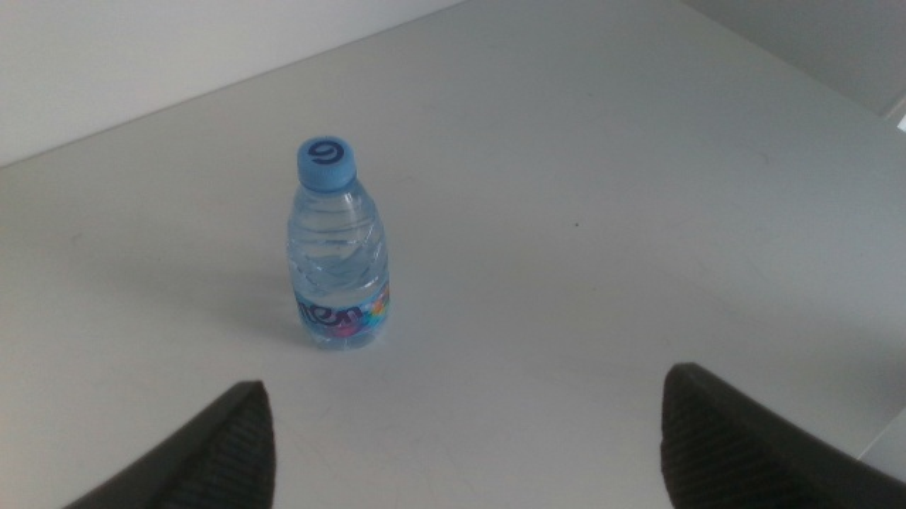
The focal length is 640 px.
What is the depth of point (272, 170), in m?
0.59
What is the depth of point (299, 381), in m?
0.45
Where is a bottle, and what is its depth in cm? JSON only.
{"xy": [334, 228], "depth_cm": 38.8}
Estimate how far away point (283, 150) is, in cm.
61.3
